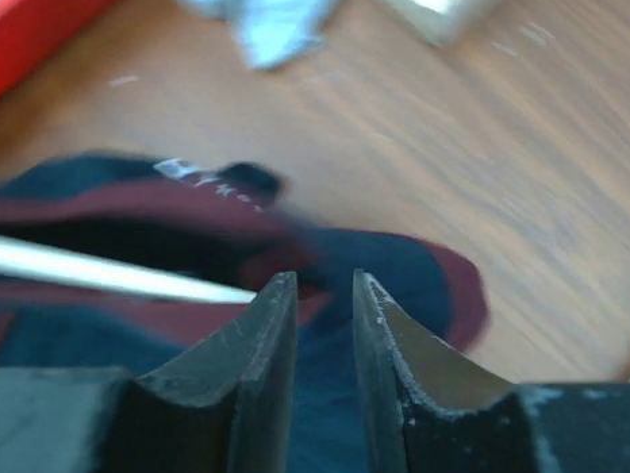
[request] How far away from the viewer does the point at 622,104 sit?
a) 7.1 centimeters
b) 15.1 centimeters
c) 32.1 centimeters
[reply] c
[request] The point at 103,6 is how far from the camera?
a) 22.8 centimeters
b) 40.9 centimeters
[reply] b
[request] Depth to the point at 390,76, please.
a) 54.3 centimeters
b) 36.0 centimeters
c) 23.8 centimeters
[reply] b
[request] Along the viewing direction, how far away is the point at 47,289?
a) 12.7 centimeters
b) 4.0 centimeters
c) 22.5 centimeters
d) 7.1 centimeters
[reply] c
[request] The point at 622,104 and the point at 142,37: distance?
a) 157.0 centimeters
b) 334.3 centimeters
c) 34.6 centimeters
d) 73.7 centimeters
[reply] c
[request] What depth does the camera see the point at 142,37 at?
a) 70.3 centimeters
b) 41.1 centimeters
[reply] b
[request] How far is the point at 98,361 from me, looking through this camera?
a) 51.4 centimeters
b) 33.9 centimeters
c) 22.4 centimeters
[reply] b
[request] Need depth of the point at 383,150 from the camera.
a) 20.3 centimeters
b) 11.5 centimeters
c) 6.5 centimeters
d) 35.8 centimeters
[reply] d
